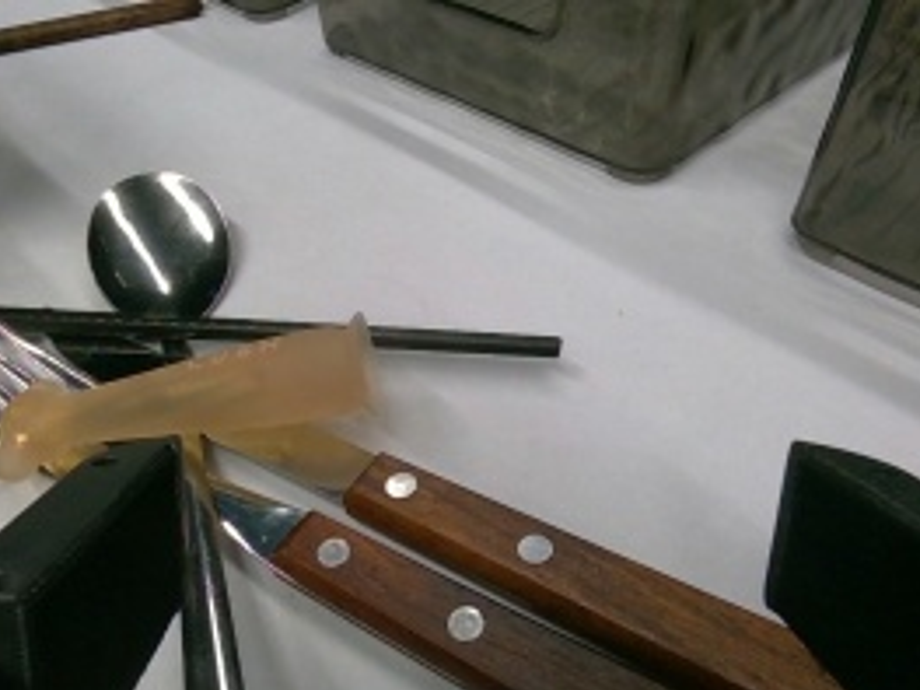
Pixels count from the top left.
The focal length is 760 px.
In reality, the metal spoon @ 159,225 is 3.6 cm wide.
